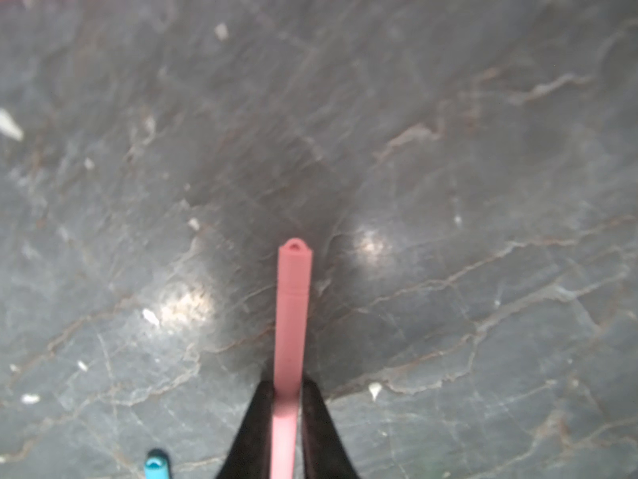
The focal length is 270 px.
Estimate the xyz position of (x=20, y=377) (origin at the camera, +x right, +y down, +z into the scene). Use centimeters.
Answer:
(-10.1, 4.3, 8.1)

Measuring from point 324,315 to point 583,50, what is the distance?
0.09m

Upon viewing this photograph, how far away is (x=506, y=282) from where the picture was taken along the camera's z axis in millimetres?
86

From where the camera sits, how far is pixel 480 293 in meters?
0.09

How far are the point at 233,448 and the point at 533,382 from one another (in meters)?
0.10

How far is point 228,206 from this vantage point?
68mm

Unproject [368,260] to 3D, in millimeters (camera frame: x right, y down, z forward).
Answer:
(13, 6, 78)

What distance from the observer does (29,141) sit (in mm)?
57

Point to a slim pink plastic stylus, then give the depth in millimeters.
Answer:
(292, 298), 77 millimeters

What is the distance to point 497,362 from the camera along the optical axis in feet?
0.32

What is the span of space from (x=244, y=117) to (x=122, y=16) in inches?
1.16

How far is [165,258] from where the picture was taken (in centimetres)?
7.1

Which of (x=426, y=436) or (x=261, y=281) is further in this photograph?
(x=426, y=436)

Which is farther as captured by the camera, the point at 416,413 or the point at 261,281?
the point at 416,413

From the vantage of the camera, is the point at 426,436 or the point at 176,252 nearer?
the point at 176,252

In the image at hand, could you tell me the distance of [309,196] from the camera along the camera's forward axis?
6.9cm

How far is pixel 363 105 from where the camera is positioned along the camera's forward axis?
63 mm

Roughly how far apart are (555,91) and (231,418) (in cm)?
13.1
